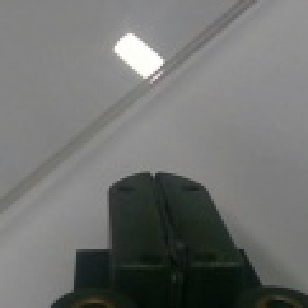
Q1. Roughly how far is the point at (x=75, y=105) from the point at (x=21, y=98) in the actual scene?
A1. 1.7 cm

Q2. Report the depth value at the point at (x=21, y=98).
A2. 16.8 cm

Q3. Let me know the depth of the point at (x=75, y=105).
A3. 16.5 cm

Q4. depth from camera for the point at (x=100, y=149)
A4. 15.7 cm

